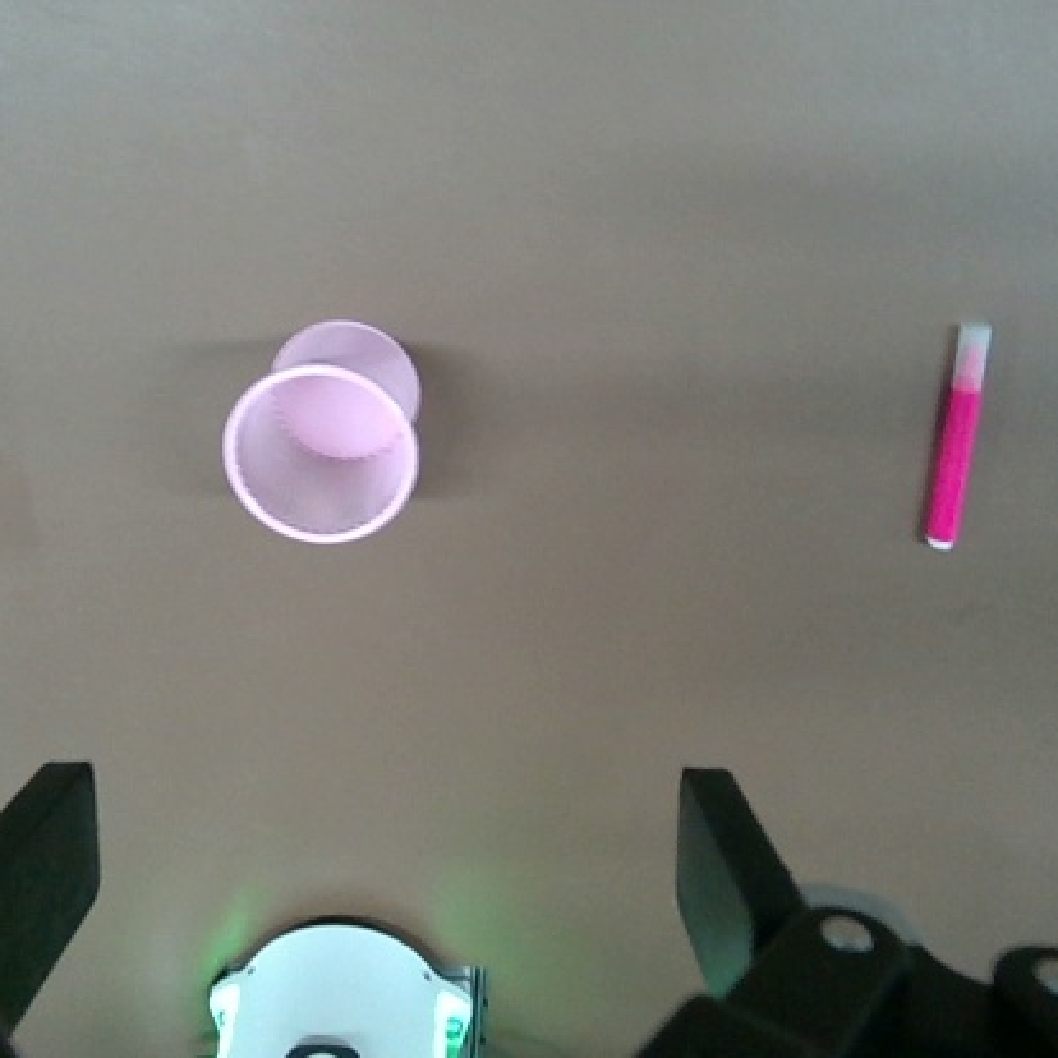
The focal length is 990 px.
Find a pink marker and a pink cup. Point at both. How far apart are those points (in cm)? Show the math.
Pink marker: at (951, 435), depth ≈ 55.3 cm
Pink cup: at (320, 435), depth ≈ 56.0 cm
Gap in the image plane ≈ 35.5 cm
Depth gap = 56.0 − 55.3 = 0.7 cm
Total distance = √(gap in the image plane² + depth gap²) = √(35.5² + 0.7²) = 35.5 cm
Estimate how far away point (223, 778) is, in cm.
65.6
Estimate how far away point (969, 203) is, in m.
0.51
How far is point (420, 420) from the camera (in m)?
0.56
